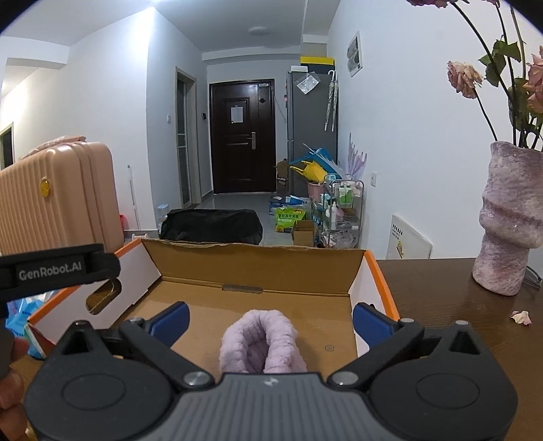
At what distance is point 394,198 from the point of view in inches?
48.72

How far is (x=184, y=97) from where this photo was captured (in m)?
3.176

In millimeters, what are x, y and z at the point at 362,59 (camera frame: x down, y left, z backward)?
(-1385, -671, -1423)

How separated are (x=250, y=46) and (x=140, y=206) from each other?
3193 mm

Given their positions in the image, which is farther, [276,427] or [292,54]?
[292,54]

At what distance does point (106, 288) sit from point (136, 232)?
264.6cm

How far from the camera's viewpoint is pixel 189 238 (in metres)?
1.147

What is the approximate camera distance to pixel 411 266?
39.7cm

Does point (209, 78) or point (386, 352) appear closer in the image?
point (386, 352)

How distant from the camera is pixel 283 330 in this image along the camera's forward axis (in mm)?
194

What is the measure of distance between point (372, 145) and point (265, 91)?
311.7cm

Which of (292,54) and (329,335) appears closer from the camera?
(329,335)

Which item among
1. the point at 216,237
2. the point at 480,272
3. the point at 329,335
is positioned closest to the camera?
the point at 329,335

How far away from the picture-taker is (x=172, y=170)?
2.906 metres

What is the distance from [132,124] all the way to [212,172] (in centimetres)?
235.1

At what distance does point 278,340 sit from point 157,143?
285.1 centimetres

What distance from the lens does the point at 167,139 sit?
105.62 inches

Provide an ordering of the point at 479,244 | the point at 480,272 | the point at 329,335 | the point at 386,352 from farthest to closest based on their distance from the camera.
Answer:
the point at 479,244 → the point at 480,272 → the point at 329,335 → the point at 386,352

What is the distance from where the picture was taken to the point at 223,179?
4.474 m

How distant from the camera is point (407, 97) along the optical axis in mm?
938

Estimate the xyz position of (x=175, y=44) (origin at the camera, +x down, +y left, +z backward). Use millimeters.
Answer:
(-2635, 1267, -2358)

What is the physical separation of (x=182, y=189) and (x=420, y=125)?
124.12 inches

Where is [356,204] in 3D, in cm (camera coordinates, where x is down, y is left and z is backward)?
(-29.5, -61.1, -175.4)
